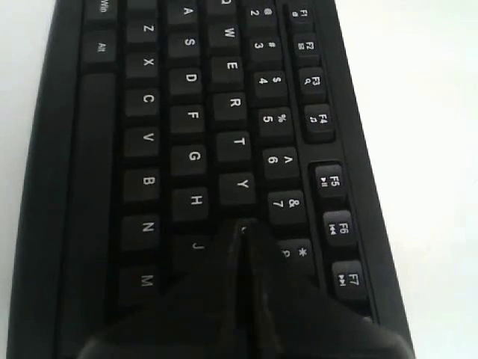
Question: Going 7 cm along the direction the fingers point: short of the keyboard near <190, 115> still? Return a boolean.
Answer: false

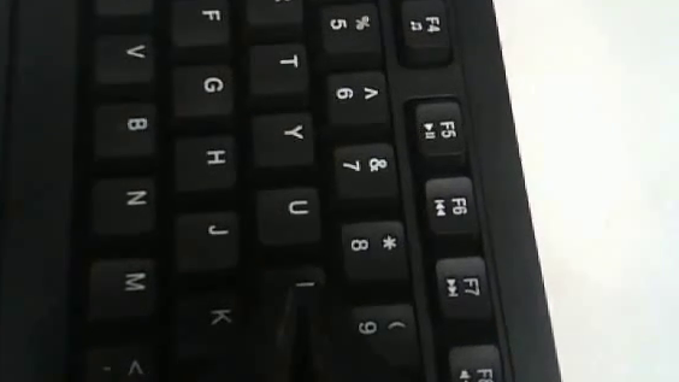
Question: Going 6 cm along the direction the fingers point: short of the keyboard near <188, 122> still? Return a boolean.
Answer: false

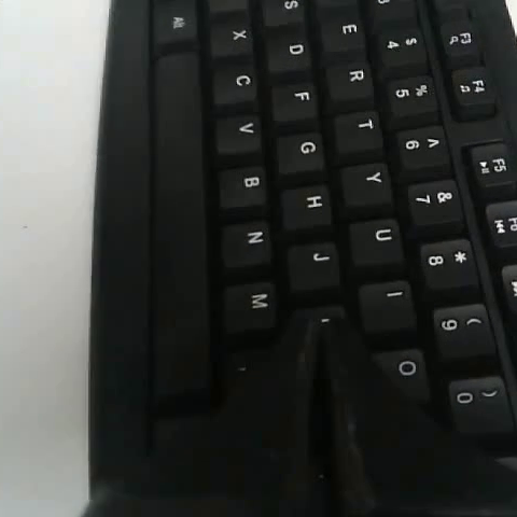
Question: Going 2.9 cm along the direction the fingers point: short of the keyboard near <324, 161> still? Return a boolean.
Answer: true

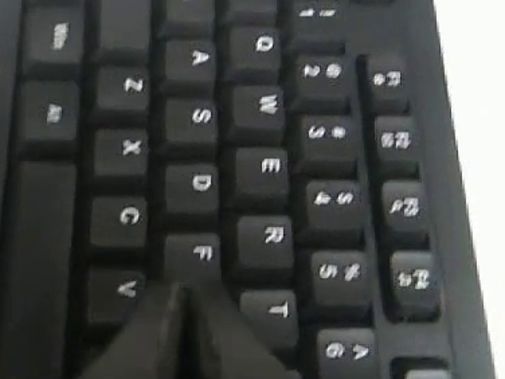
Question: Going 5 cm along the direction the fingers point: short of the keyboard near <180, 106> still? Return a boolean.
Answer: true

